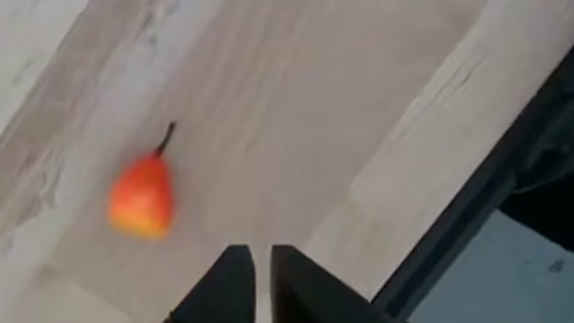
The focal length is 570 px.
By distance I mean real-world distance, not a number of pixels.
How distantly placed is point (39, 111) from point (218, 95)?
7.9 cm

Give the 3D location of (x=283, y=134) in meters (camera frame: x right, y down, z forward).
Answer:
(-0.003, -0.012, 0.257)

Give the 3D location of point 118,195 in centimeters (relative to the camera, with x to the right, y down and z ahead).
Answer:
(-6.9, 1.4, 22.6)

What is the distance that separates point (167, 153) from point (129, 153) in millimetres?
17

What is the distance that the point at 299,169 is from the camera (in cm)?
26.1

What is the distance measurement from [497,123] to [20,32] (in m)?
0.215

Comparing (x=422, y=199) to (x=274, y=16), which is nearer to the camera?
(x=274, y=16)

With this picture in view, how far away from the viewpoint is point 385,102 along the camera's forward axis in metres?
0.262

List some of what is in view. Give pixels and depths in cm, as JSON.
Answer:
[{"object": "black frame rail", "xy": [516, 178], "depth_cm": 28.0}]

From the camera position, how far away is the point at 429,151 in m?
0.270

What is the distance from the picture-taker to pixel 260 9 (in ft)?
0.803

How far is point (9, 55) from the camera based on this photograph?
22.9cm

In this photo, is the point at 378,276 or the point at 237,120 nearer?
the point at 237,120

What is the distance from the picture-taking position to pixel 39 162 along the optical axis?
0.240 meters

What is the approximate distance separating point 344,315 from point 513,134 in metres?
0.222

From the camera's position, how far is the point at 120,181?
0.757 ft

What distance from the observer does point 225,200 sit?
25.8 centimetres
